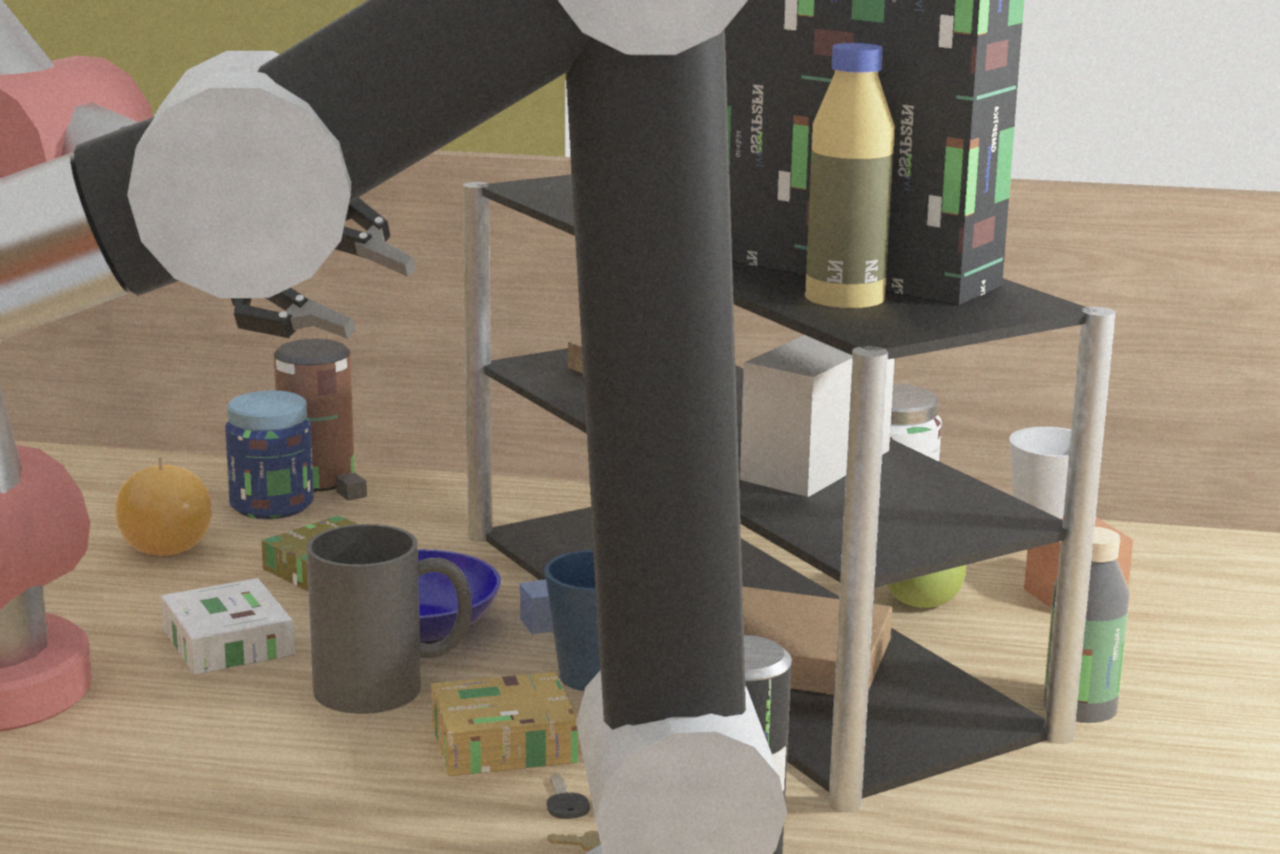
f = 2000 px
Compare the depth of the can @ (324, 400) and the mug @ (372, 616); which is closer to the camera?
Of the can @ (324, 400) and the mug @ (372, 616), the shallower in depth is the mug.
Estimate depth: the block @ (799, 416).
Measured from the camera, the block @ (799, 416) is 1.32 m away.
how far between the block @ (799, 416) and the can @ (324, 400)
The vector from the block @ (799, 416) to the can @ (324, 400) has a length of 0.55 m.
